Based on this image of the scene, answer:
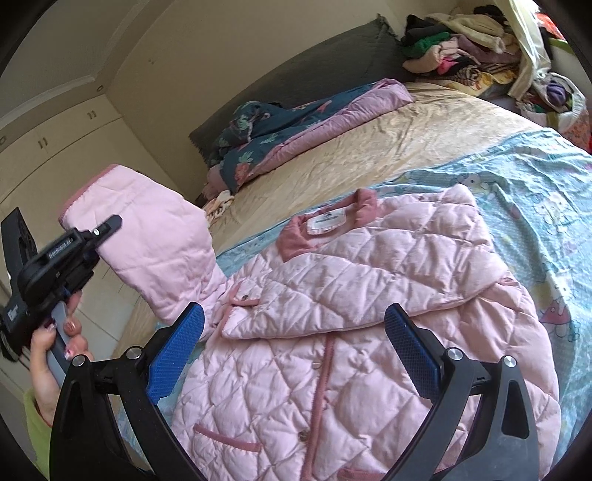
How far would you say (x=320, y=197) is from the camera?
655 millimetres

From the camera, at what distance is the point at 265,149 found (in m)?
1.18

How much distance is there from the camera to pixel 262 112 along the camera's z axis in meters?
1.34

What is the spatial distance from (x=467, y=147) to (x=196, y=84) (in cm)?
238.0

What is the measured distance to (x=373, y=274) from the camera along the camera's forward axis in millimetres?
285

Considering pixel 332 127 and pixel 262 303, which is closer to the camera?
pixel 262 303

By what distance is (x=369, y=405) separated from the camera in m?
0.18

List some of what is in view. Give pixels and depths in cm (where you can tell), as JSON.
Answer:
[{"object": "blue cartoon-print blanket", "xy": [548, 222]}, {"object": "bed", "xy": [407, 137], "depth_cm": 62.7}, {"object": "pink jacket", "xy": [352, 333], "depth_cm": 26.4}]

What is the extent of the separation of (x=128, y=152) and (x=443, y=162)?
296.5cm

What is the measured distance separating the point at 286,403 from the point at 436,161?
22.92 inches

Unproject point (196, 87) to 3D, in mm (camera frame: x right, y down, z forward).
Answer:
(-995, -1588, 1754)

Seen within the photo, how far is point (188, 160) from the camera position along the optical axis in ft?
7.68

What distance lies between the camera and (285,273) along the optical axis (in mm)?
398

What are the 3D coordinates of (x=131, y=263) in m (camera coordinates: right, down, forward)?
(-0.182, 0.023, 0.207)

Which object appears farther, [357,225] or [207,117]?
[207,117]

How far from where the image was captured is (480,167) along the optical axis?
13.34 inches

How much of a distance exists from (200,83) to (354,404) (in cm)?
255.8

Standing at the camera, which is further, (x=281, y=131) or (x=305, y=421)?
(x=281, y=131)
